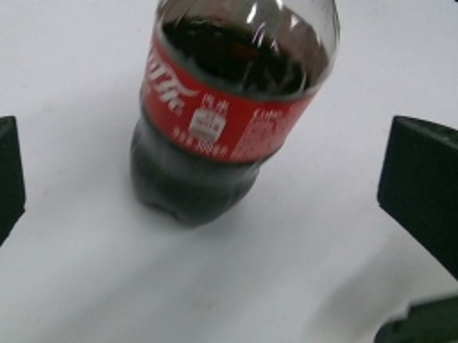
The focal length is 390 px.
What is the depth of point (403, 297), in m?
0.190
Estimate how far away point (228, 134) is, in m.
0.135
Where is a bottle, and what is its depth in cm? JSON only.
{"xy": [245, 34], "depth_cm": 11.9}
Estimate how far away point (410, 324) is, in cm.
14.2
